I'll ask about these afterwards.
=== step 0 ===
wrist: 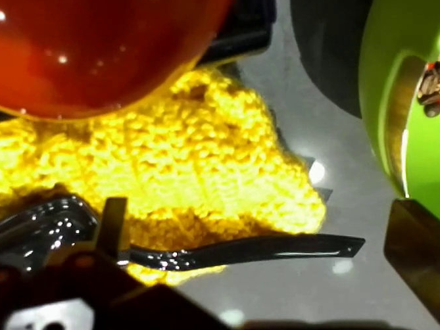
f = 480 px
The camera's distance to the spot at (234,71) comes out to 24.5 cm.
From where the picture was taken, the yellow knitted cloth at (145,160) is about 19.6 cm away.
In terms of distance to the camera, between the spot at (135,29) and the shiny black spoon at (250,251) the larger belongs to the shiny black spoon at (250,251).
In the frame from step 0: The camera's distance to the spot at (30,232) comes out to 21.7 cm.
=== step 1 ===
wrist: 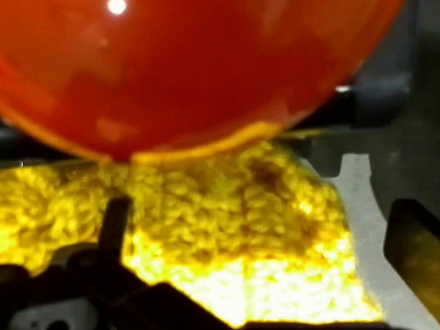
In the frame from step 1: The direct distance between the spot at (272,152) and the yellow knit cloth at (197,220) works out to 3.3 cm.
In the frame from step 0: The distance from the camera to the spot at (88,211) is 22.9 cm.
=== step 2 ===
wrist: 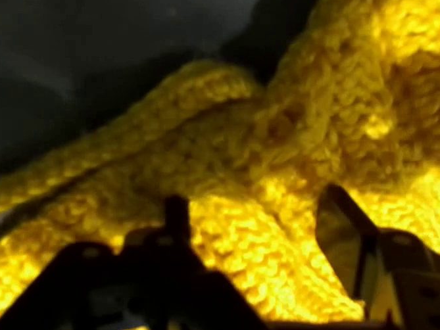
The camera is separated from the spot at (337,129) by 15.5 cm.
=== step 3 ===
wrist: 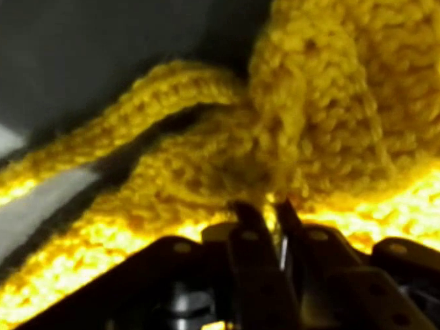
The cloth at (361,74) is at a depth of 13.8 cm.
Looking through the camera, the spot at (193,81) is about 13.9 cm away.
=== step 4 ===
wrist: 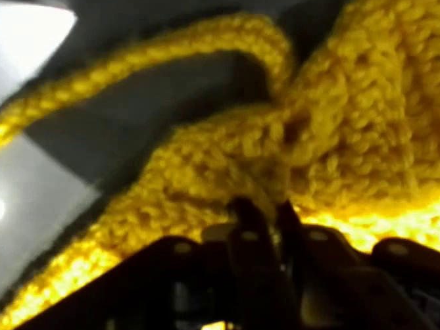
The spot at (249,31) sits 14.1 cm from the camera.
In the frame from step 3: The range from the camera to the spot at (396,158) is 14.6 cm.
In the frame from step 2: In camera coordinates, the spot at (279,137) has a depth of 14.4 cm.
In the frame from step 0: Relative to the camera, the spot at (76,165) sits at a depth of 20.1 cm.
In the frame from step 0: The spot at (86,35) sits 11.2 cm from the camera.
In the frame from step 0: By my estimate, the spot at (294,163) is 23.6 cm from the camera.
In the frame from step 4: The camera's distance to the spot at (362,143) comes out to 15.0 cm.
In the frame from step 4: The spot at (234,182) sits 14.8 cm from the camera.
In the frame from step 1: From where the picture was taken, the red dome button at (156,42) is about 7.1 cm away.
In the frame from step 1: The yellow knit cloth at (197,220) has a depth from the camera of 14.5 cm.
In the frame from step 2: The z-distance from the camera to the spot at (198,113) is 13.8 cm.
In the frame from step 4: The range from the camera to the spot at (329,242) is 12.8 cm.
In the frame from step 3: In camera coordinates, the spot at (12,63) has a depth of 12.9 cm.
